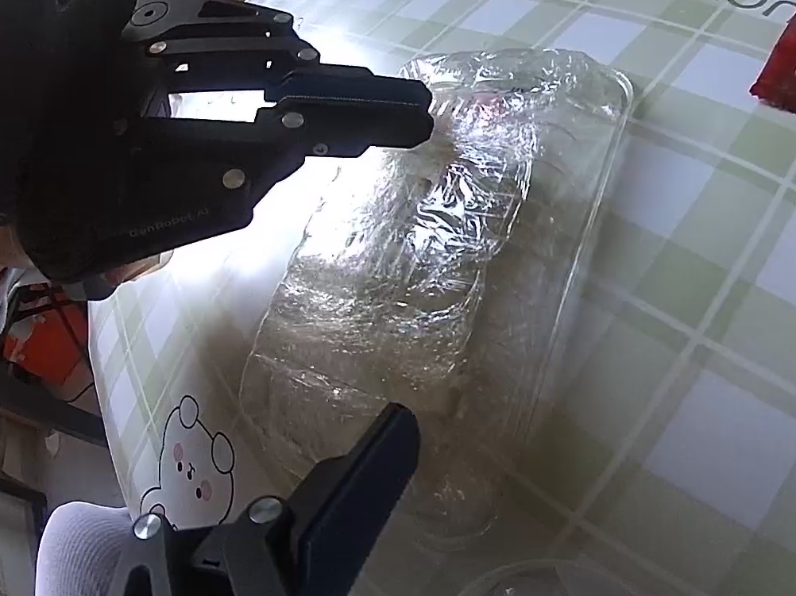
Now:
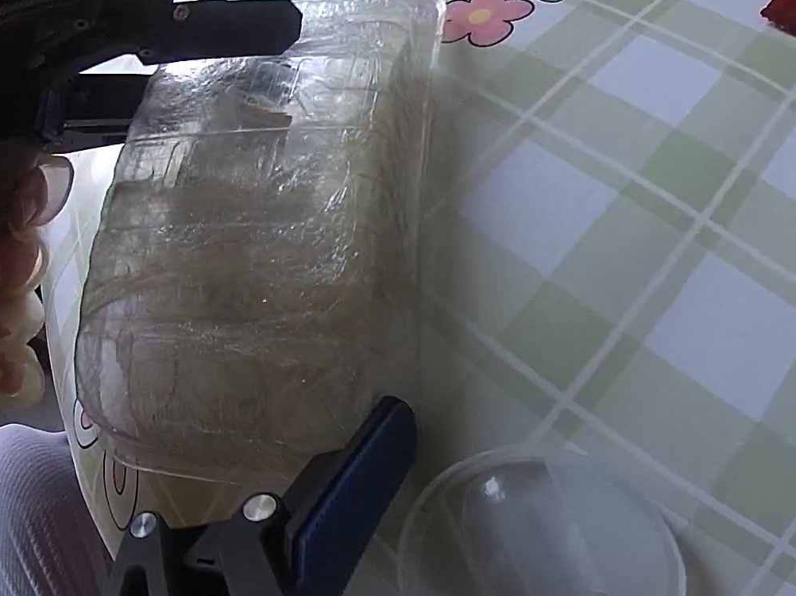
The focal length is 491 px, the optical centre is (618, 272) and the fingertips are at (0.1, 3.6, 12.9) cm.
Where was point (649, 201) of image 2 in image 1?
[643, 322]
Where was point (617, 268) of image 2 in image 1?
[616, 394]
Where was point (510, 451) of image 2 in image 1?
[530, 563]
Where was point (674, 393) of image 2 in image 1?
[675, 508]
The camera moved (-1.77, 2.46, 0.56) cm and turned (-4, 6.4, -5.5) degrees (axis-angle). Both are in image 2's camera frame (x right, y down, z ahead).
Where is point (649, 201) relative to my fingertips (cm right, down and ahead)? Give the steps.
Same point in image 1: (643, 322)
Lens distortion: small
With the camera's turn undone = (643, 322) rotated by (4, -6.4, 5.5) degrees = (585, 287)
Parallax in y = 287 - 201 = 86 px
Pixels from centre = 287 - 272 = 15 px
Depth = (focal length × move down - pixels from centre × move ahead) / parallax = (491 × 2.46 - 15 × 0.56) / 86 = (1207.86 - 8.4) / 86 = 1199.46 / 86 = 13.9 cm
Right of the camera = (x - centre x) × depth / focal length = (649 - 618) × 13.9 / 491 = 0.9 cm
Down from the camera = (y - centre y) × depth / focal length = (201 - 272) × 13.9 / 491 = -2.0 cm
From the fingertips = (right, down, depth) - fingertips = (0.9, -2.0, 13.9) - (0.1, 3.6, 12.9) = (0.8, -5.6, 1.0) cm
Between the fingers? no
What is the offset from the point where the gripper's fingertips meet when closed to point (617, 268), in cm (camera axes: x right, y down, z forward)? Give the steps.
Same point in image 1: (616, 394)
Lens distortion: small
With the camera's turn undone = (616, 394) rotated by (4, -6.4, 5.5) degrees = (551, 356)
Parallax in y = 356 - 268 = 88 px
Pixels from centre = 356 - 272 = 84 px
Depth = (focal length × move down - pixels from centre × move ahead) / parallax = (491 × 2.46 - 84 × 0.56) / 88 = (1207.86 - 47.04) / 88 = 1160.82 / 88 = 13.2 cm
Right of the camera = (x - centre x) × depth / focal length = (617 - 618) × 13.2 / 491 = 0.0 cm
Down from the camera = (y - centre y) × depth / focal length = (268 - 272) × 13.2 / 491 = -0.1 cm
From the fingertips = (right, down, depth) - fingertips = (0.0, -0.1, 13.2) - (0.1, 3.6, 12.9) = (-0.1, -3.7, 0.3) cm
Between the fingers? no
